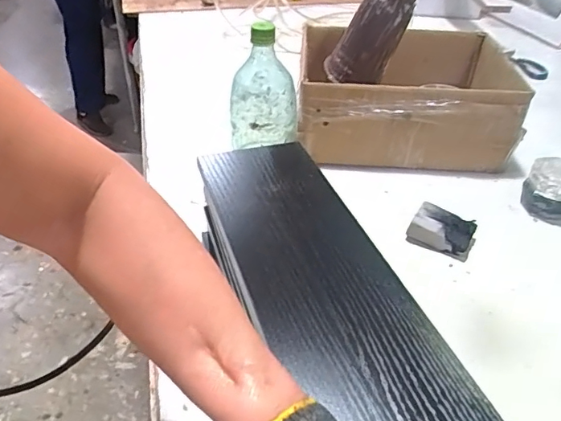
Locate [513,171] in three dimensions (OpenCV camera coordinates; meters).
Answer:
(0.352, -0.059, 0.737)

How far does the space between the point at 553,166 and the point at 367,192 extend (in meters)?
0.24

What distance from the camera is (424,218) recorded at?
59.2 cm

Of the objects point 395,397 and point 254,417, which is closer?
point 254,417

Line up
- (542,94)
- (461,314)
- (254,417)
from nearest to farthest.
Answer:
1. (254,417)
2. (461,314)
3. (542,94)

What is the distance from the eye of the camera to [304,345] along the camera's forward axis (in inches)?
13.55

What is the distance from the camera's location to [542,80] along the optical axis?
3.430ft

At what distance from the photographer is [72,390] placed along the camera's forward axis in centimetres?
140.7

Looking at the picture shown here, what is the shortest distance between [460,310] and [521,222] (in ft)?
0.57

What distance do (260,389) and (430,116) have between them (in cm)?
52.9

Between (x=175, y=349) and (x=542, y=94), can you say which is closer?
(x=175, y=349)

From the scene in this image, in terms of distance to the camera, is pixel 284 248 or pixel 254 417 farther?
pixel 284 248

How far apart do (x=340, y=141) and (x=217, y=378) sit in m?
0.51

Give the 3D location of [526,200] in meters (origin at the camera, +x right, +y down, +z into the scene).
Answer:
(0.327, -0.013, 0.650)

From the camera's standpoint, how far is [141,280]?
0.27m

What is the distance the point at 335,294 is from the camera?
374 millimetres

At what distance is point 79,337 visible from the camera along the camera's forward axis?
158.5cm

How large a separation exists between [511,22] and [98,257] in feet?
4.82

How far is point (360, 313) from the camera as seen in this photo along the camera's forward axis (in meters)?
0.36

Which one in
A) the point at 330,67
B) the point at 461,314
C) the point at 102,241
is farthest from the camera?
the point at 330,67

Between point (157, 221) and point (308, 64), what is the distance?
75.3 centimetres

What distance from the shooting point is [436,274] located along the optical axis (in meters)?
0.58

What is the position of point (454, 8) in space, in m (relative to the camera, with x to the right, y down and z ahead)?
(0.496, -0.576, 1.393)
